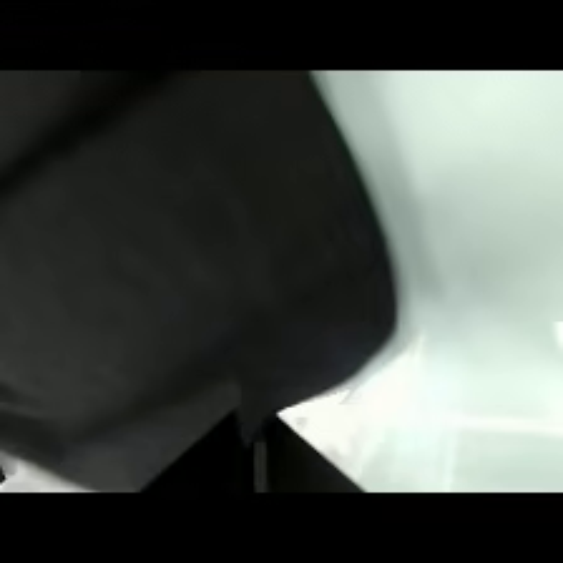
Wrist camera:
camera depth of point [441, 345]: 176 mm
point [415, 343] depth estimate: 181 mm
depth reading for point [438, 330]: 174 mm
